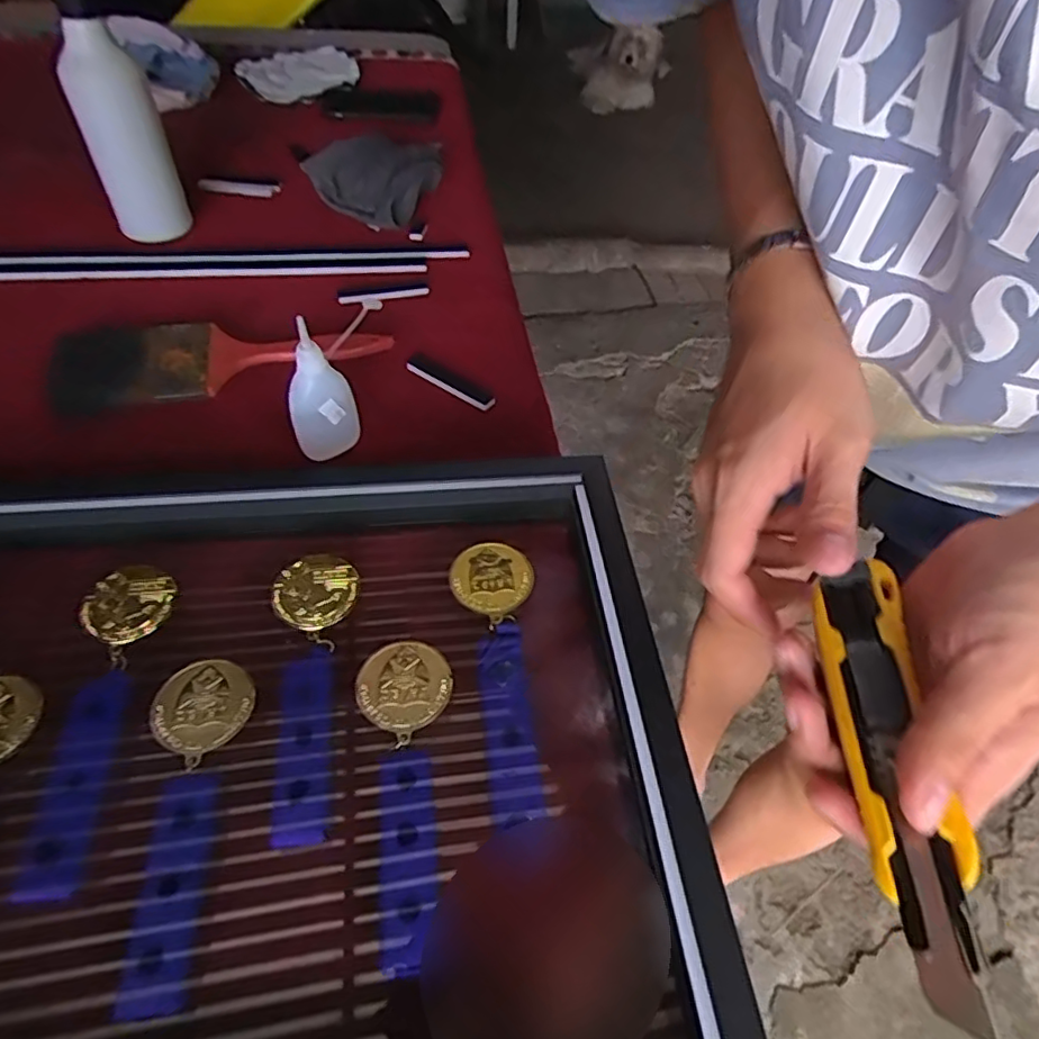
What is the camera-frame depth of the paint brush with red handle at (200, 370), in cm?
52.9
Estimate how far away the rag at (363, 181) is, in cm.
72.8
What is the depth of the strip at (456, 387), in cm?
53.1
